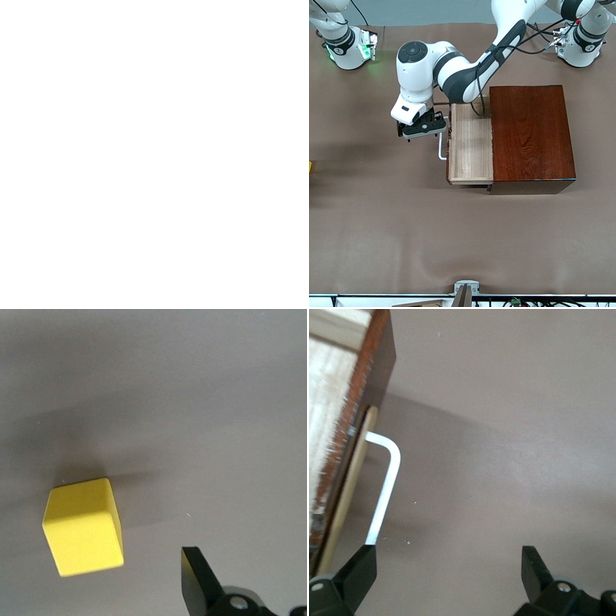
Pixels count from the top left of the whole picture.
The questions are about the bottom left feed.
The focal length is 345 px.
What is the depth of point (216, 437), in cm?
27.1
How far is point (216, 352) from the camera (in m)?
0.25
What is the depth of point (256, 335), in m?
0.24
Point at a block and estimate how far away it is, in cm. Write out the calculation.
Location: (83, 528)
Edge pixels: (73, 484), (91, 572)
Size in the image = sqrt((91 - 73)^2 + (572 - 484)^2) = 90 px
Actual size ≈ 6.8 cm
Depth = focal length * actual size / size in the image = 345 * 6.8 / 90 = 26.1 cm
